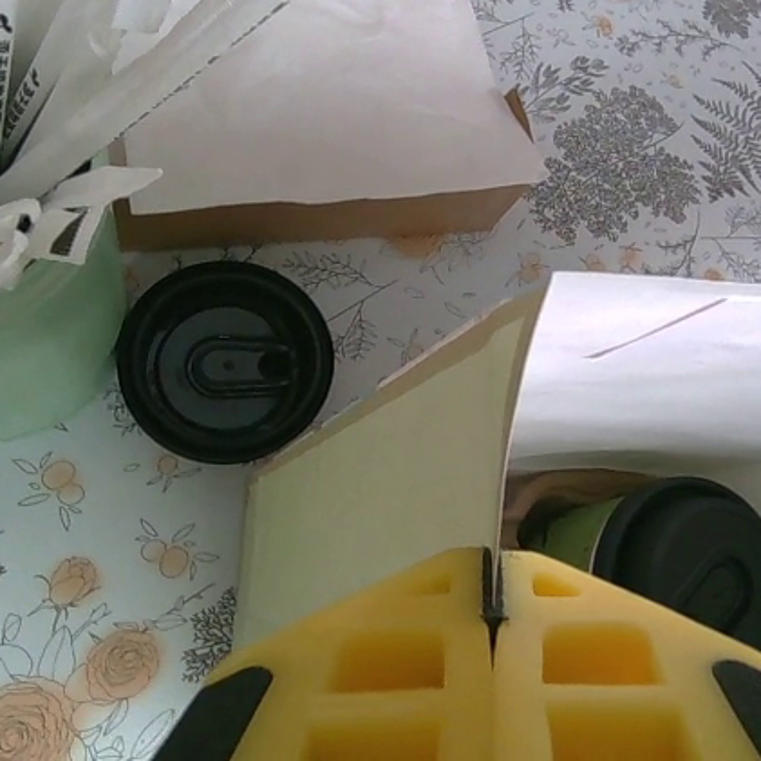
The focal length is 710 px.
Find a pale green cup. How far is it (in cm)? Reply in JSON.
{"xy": [4, 367], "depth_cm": 21.0}
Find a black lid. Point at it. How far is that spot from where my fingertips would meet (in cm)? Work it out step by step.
Where the fingertips would meet: pixel (491, 586), depth ≈ 9.4 cm
Black lid: pixel (225, 346), depth ≈ 32.3 cm
Ahead = object depth − fingertip depth = 32.3 − 9.4 = 22.9 cm
Right of the fingertips ≈ -11.8 cm
Down from the fingertips ≈ -2.6 cm
Distance = √(ahead² + right² + down²) = √(22.9² + (-11.8)² + (-2.6)²) = 25.9 cm
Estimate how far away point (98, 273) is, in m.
0.22
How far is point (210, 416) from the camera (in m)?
0.31
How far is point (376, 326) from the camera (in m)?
0.38
